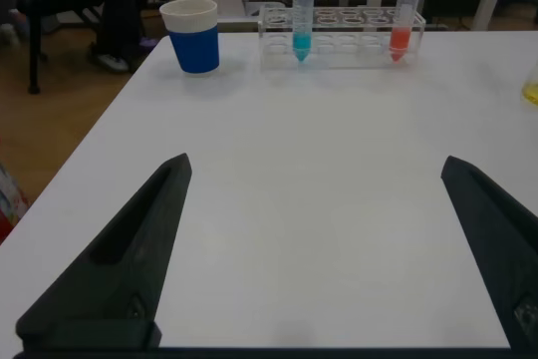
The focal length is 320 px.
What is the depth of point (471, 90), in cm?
45.1
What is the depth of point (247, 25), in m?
1.968
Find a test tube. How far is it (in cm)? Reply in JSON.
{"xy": [304, 34], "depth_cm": 46.3}
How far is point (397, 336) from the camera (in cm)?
21.4
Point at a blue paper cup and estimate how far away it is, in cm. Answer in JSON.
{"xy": [189, 15], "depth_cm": 41.0}
